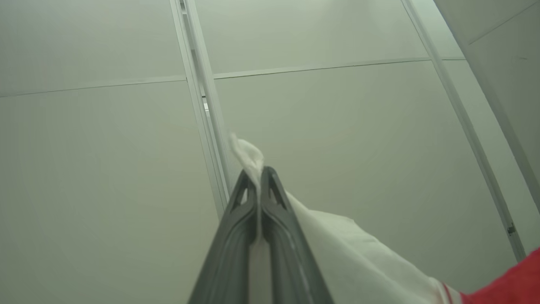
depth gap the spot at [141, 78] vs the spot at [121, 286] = 16.8 cm
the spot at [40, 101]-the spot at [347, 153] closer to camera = The spot at [40, 101]
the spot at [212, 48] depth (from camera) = 75.5 cm
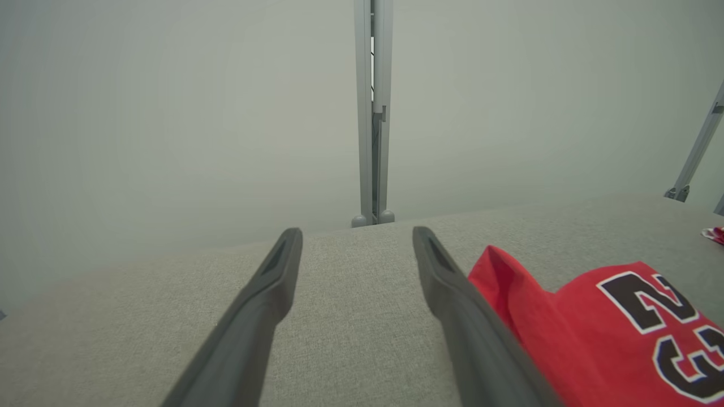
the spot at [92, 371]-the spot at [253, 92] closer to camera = The spot at [92, 371]
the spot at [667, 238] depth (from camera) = 37.0 cm
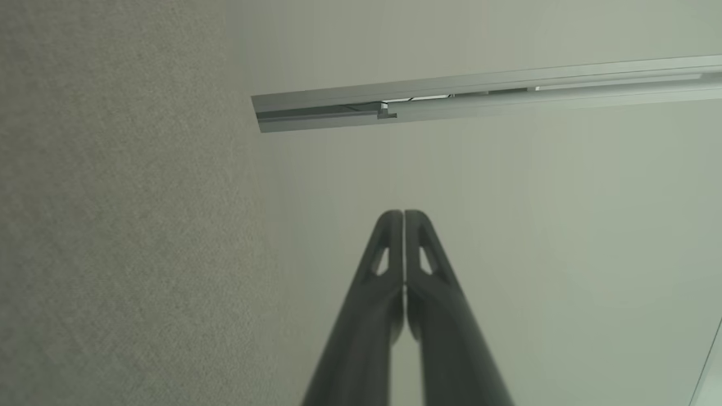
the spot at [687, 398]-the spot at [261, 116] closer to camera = The spot at [261, 116]
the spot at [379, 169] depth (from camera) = 76.8 cm
